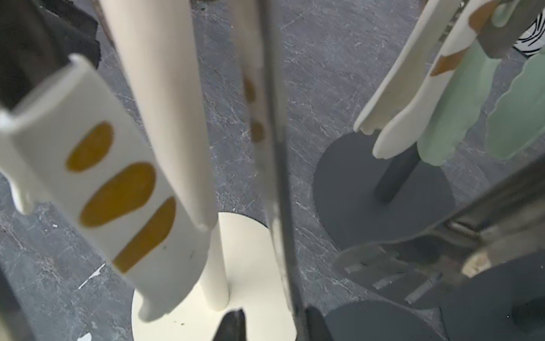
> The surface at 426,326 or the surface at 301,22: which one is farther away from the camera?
surface at 301,22
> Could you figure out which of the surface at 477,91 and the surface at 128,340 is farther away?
surface at 128,340
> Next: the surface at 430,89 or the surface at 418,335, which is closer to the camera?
surface at 430,89
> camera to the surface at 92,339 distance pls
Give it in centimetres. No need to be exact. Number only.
34
